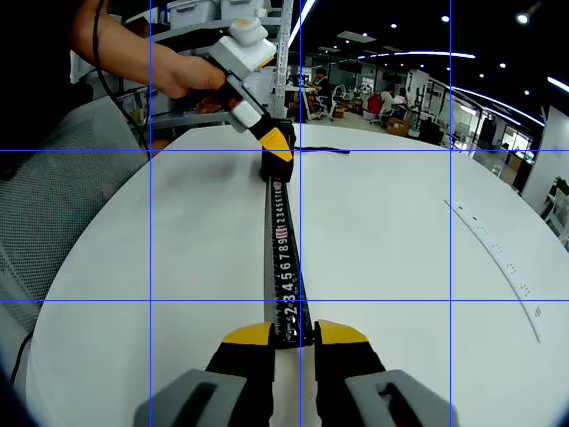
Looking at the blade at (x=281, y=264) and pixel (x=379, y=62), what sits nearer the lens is the blade at (x=281, y=264).
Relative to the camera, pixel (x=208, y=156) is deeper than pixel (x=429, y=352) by 0.28m.
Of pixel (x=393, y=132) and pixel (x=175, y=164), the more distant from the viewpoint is pixel (x=393, y=132).
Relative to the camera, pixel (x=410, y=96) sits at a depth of 3.95m.
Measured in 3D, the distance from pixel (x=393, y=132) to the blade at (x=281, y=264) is 4.72m.
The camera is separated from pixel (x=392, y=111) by 4.11m.
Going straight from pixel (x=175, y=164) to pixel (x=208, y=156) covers 0.07m.
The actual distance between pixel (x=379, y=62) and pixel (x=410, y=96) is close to 1.78m.
